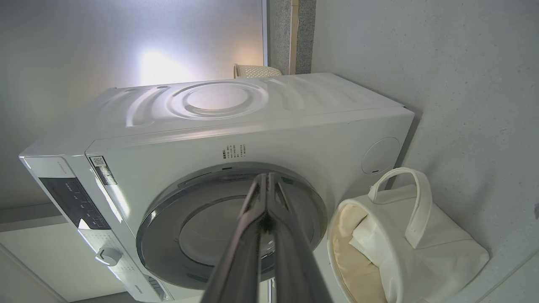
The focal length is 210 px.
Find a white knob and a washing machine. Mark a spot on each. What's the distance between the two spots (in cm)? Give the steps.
White knob: pixel (109, 256), depth ≈ 53.9 cm
Washing machine: pixel (145, 166), depth ≈ 40.4 cm
Gap in the image plane ≈ 31.1 cm
Depth gap = 53.9 − 40.4 = 13.5 cm
Straight-line distance = √(gap in the image plane² + depth gap²) = √(31.1² + 13.5²) = 33.9 cm
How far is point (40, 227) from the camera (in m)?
1.27
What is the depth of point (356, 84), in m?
0.72
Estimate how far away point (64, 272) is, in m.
1.48
